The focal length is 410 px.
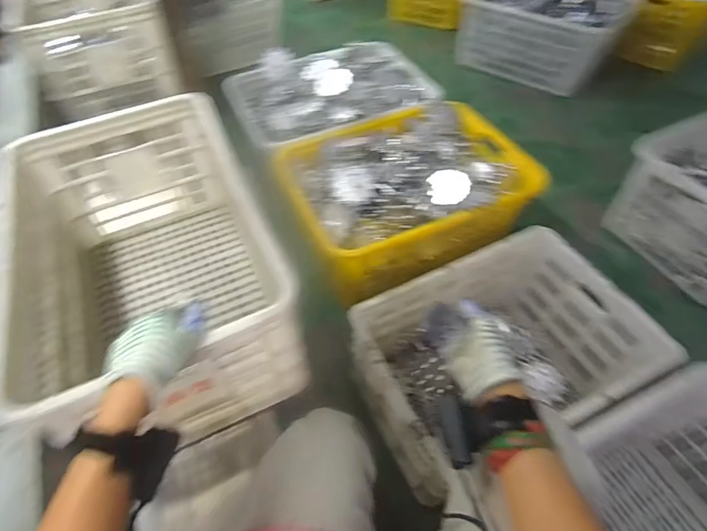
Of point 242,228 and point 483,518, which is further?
point 242,228

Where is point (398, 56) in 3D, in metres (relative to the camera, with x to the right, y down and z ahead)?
(0.186, -0.904, 1.780)

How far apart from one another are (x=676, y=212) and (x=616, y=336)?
557 millimetres

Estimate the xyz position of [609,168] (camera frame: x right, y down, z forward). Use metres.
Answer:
(1.177, -0.459, 2.029)

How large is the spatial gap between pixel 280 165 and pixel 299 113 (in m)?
0.297

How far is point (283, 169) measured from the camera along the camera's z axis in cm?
138.8

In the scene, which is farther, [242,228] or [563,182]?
[563,182]

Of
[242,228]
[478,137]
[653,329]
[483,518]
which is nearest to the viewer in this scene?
[483,518]

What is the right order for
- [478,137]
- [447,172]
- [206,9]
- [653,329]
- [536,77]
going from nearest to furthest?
[653,329]
[447,172]
[478,137]
[206,9]
[536,77]

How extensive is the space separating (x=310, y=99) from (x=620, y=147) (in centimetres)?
142.3

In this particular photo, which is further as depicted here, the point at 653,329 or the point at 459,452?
the point at 653,329

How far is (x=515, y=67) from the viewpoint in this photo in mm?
2230

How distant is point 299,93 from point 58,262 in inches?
47.38

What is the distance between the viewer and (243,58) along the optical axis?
7.232 ft

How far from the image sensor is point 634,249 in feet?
5.547

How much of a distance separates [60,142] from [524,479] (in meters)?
0.854

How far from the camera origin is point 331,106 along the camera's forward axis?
1555 mm

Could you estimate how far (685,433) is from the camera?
1119 mm

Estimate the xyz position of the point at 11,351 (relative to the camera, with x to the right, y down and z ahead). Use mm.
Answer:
(-443, 110, 495)

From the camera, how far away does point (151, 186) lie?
0.834m

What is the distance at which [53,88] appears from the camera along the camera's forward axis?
0.980m

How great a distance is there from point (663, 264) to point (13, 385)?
1870mm

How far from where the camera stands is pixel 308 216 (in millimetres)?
1394
